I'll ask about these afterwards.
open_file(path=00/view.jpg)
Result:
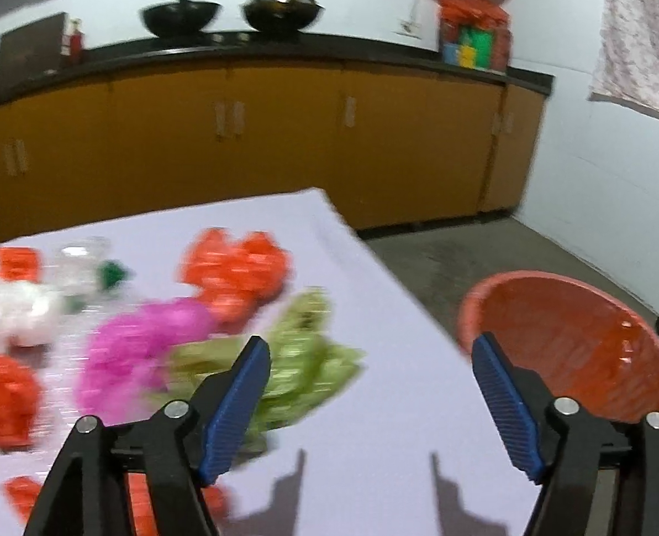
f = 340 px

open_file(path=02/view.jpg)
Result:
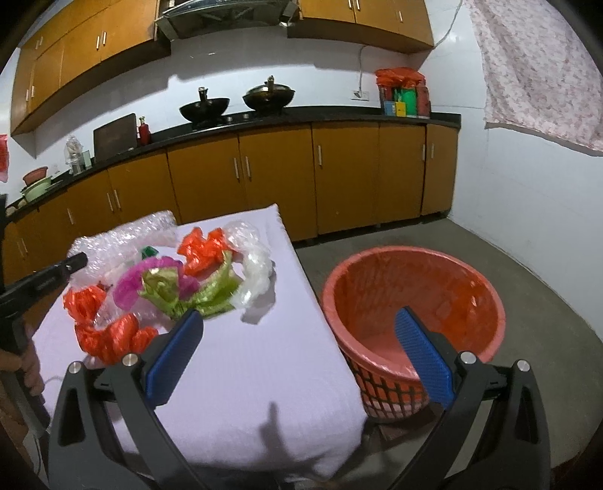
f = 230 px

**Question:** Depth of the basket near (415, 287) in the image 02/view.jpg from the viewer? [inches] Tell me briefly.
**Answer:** Somewhere near 16.3 inches.

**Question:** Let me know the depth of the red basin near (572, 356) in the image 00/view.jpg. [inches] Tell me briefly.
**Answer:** I'd estimate 15.3 inches.

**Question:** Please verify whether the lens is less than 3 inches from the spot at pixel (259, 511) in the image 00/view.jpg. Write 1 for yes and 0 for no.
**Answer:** 0

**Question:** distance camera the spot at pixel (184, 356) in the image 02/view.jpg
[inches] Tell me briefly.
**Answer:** Maybe 3.5 inches.

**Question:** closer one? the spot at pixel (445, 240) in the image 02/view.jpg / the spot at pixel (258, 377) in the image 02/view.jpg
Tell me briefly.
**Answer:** It's the spot at pixel (258, 377) in the image 02/view.jpg.

